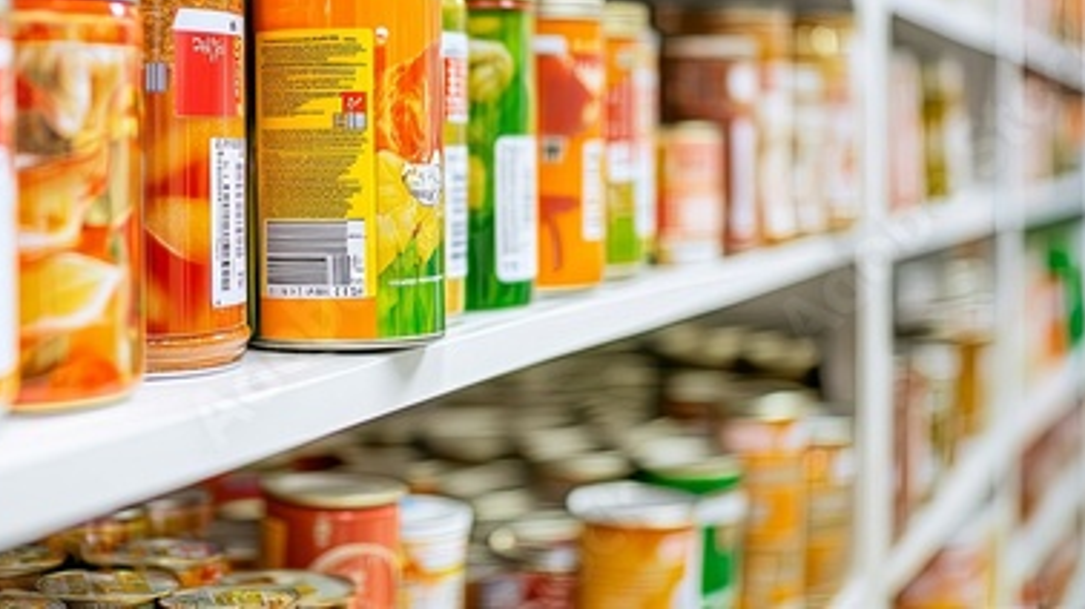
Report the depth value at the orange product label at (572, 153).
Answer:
113.3 cm
